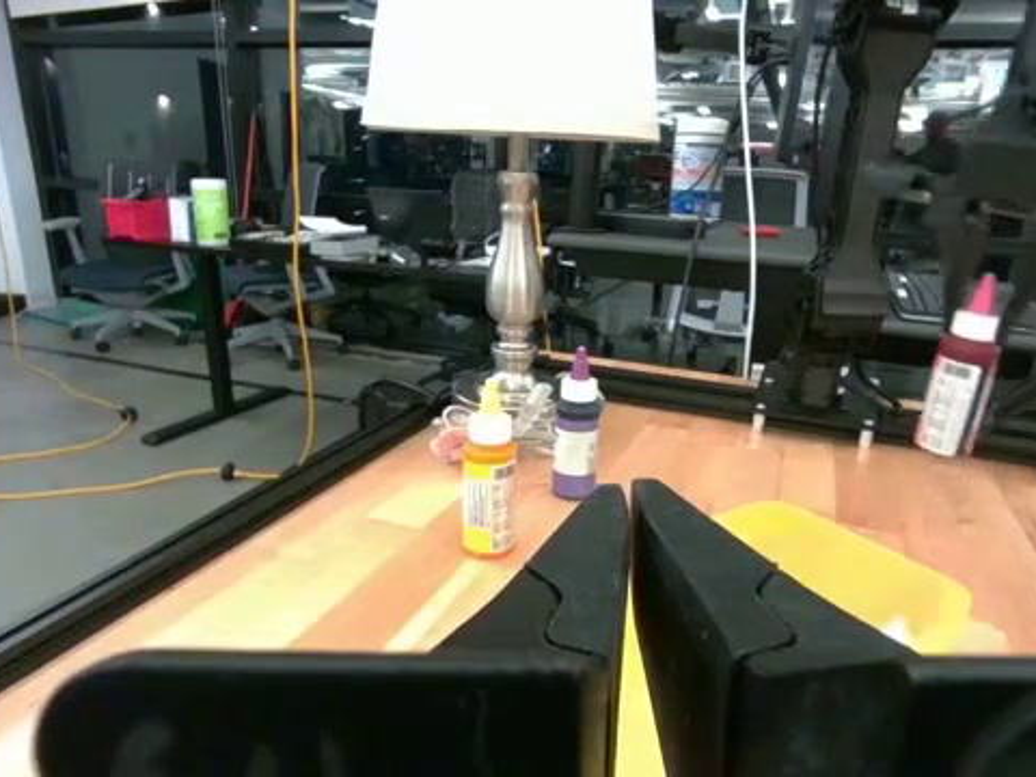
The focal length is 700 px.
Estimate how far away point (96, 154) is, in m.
3.069
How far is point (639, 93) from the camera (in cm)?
59.2
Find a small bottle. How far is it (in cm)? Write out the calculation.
Location: (970, 348)
Edge pixels: (941, 455), (989, 276)
Size in pixels = sqrt((989 - 941)^2 + (455 - 276)^2) = 185 px
Actual size: about 12.0 cm
Distance from the camera = focal length * actual size / size in pixels = 700 * 12.0 / 185 = 45.4 cm
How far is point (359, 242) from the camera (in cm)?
200.5
